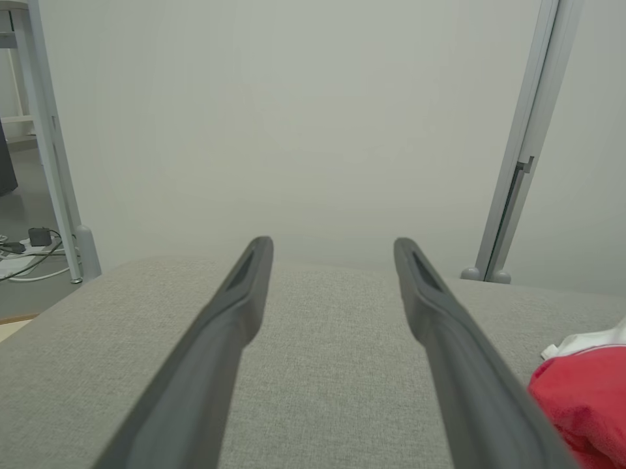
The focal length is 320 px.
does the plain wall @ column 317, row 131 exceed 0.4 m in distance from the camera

Yes

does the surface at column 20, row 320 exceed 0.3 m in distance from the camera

Yes

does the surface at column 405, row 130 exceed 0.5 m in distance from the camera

Yes

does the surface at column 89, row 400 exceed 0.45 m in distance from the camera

No

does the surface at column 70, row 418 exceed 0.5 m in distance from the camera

No

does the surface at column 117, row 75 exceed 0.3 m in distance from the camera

Yes

